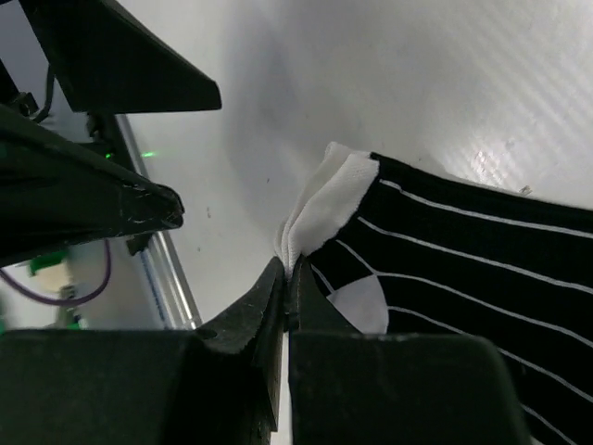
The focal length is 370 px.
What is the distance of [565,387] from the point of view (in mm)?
112

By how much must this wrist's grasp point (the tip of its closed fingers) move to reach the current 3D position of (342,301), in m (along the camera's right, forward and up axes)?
(0.022, 0.013, -0.018)

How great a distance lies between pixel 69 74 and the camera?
0.17 meters

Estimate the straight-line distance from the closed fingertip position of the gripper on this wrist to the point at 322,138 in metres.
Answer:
0.07

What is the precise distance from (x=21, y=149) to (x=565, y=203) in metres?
0.16

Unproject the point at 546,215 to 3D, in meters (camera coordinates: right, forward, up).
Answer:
(0.077, 0.114, 0.002)

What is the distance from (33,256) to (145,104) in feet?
0.32

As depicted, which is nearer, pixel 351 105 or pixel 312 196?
pixel 312 196

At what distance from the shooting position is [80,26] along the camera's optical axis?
15.6 centimetres

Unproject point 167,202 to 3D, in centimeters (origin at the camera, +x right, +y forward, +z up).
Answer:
(-4.3, 11.4, 0.6)

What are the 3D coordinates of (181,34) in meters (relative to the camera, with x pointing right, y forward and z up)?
(-0.094, 0.277, 0.143)

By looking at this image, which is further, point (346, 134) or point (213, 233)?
point (213, 233)

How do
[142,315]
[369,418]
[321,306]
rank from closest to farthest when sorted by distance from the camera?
[369,418] < [321,306] < [142,315]

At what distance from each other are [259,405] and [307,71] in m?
0.16

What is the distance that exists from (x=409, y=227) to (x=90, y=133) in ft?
1.45

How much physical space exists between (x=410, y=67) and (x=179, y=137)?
220mm

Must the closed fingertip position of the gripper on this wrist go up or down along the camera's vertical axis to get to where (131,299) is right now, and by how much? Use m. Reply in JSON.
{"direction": "down", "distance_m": 0.086}

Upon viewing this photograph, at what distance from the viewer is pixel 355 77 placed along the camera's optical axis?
163 millimetres

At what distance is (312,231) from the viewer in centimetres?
14.4

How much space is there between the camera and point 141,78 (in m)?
0.17

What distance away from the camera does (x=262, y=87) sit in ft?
0.70

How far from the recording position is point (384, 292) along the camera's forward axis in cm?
15.9

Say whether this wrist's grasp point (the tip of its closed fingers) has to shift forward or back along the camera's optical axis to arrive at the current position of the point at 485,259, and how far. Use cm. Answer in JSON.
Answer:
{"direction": "back", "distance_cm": 2.2}

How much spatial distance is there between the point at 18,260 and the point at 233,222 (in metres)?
0.15

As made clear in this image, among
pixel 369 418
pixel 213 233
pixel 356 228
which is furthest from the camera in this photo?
pixel 213 233

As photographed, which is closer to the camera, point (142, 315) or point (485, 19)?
point (485, 19)

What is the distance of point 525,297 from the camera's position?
0.389ft
